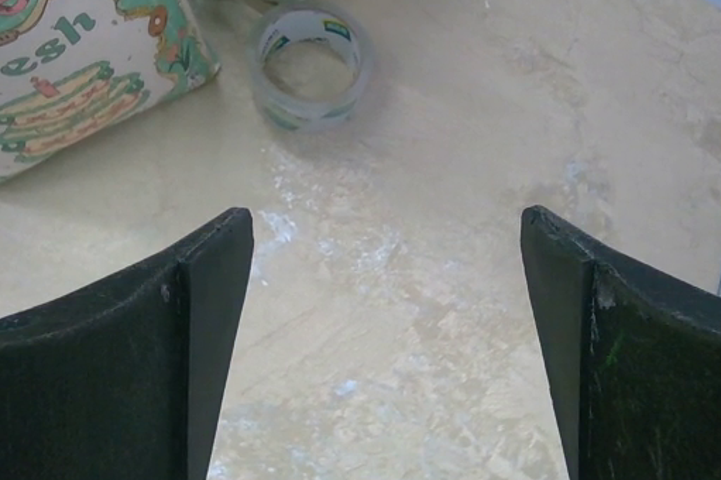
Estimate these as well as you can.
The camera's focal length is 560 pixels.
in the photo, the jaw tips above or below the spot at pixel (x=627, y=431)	above
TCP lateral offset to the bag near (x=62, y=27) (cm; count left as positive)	15.6
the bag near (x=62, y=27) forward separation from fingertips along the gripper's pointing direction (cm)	13.2
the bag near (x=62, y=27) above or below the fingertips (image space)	above
